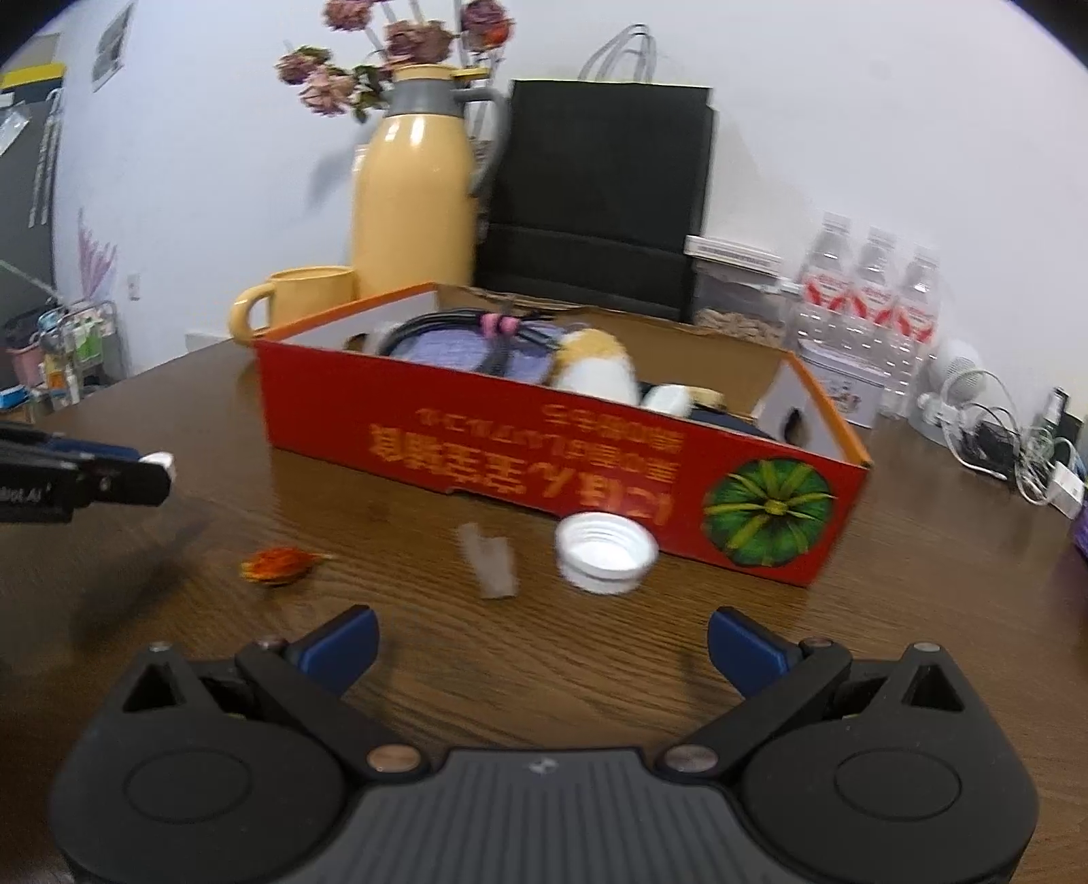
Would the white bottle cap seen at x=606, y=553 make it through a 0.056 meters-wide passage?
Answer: yep
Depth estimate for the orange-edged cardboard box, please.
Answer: 0.211 meters
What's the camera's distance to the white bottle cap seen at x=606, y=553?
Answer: 0.208 meters
